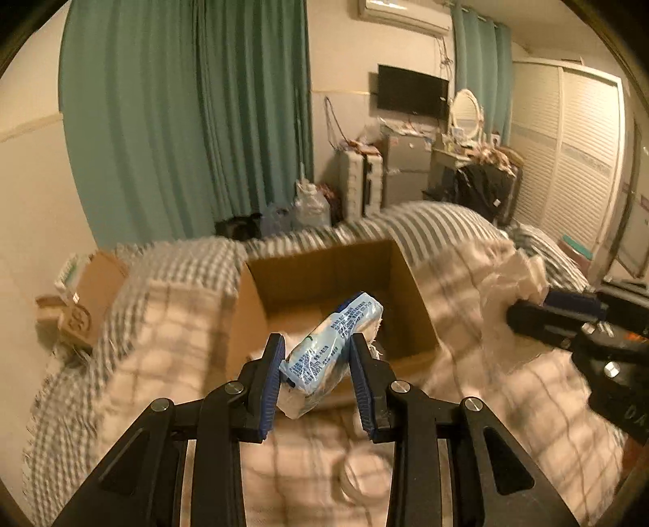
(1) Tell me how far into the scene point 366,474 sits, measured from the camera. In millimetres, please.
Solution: Maybe 220mm.
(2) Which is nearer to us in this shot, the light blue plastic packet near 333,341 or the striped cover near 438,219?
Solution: It looks like the light blue plastic packet is nearer.
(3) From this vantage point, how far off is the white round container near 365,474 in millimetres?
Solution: Looks like 220mm.
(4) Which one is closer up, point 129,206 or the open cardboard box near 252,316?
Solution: Looks like the open cardboard box near 252,316.
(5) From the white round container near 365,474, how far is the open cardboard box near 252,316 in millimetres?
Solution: Around 256mm.
